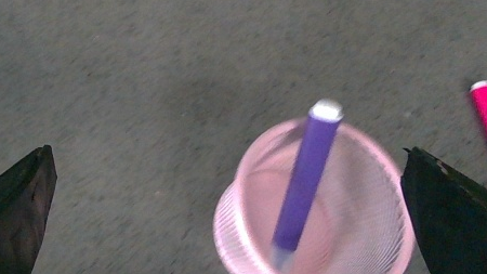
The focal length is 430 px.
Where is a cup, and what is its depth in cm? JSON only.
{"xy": [355, 247], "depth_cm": 24.1}
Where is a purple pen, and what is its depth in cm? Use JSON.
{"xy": [324, 119], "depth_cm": 20.8}
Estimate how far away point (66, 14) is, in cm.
36.4
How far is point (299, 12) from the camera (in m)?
0.389
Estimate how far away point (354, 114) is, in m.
0.344
